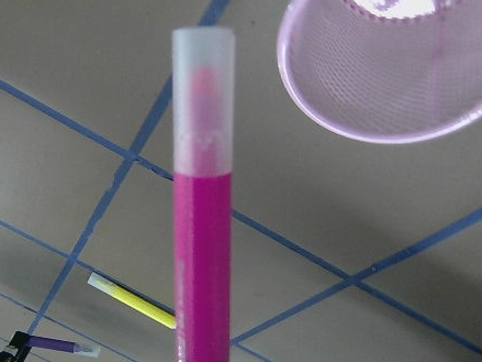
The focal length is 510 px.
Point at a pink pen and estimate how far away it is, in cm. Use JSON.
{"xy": [203, 50], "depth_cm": 11.7}
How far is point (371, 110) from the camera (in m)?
0.230
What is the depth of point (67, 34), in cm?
36.8
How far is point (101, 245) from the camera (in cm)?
59.2
